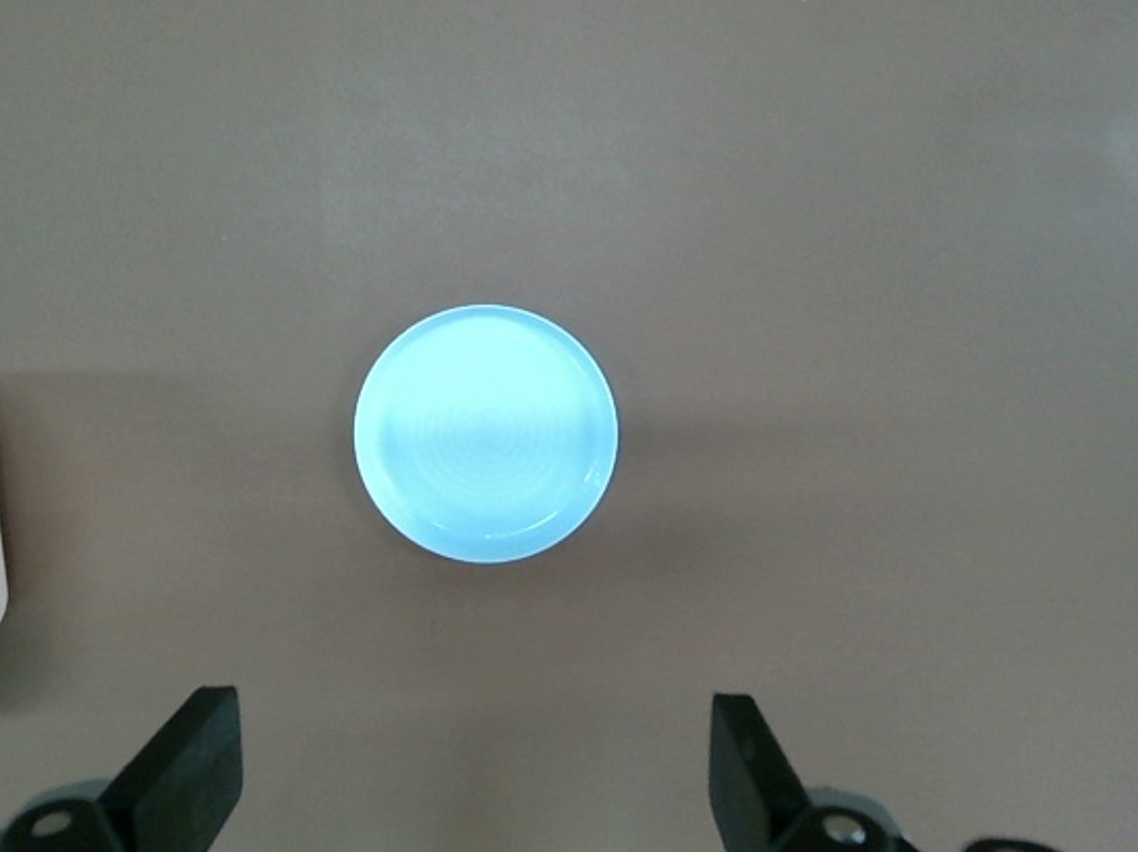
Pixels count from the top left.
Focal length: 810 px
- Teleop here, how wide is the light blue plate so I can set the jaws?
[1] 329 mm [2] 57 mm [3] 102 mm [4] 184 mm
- [4] 184 mm
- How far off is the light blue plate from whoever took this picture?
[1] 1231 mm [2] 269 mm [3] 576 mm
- [3] 576 mm
